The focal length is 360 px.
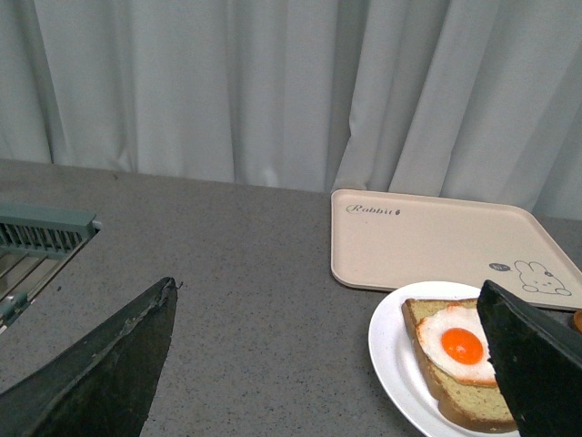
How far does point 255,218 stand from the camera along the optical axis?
631 millimetres

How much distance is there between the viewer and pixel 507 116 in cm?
59.7

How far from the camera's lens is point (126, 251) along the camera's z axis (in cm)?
53.9

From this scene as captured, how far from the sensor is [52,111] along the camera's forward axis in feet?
2.34

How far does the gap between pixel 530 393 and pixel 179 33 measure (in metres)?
0.66

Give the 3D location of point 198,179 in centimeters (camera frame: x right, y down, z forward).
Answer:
(-18.7, -8.9, 73.7)

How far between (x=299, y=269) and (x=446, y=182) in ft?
1.17

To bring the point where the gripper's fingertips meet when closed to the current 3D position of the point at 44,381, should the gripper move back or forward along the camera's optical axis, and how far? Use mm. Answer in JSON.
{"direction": "back", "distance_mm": 39}

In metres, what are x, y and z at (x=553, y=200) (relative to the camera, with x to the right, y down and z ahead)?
(0.502, -0.044, 0.687)

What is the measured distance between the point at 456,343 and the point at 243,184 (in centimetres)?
49.0

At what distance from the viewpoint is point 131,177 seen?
0.73m

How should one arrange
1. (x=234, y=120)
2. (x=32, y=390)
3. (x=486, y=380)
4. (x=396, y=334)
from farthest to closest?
(x=234, y=120) → (x=396, y=334) → (x=486, y=380) → (x=32, y=390)

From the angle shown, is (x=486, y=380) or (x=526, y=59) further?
(x=526, y=59)

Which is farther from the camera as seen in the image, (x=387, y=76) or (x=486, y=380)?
(x=387, y=76)

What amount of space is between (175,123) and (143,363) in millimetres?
664

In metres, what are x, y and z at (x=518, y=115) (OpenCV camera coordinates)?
(0.376, -0.179, 0.592)

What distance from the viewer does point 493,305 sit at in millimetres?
91

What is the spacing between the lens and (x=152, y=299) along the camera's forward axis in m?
0.09

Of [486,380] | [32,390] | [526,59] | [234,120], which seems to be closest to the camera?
[32,390]

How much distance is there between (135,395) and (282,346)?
1.144 ft

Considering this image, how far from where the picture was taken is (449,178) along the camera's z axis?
2.245ft

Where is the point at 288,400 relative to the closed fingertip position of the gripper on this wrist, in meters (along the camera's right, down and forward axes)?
(-0.012, 0.156, 0.256)

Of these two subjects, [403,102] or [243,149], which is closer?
[403,102]

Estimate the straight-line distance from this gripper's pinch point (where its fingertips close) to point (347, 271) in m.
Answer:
0.43

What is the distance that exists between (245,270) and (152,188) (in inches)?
11.94

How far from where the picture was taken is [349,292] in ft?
1.61

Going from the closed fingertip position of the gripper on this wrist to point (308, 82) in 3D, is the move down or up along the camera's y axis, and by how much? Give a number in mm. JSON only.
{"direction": "up", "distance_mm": 254}
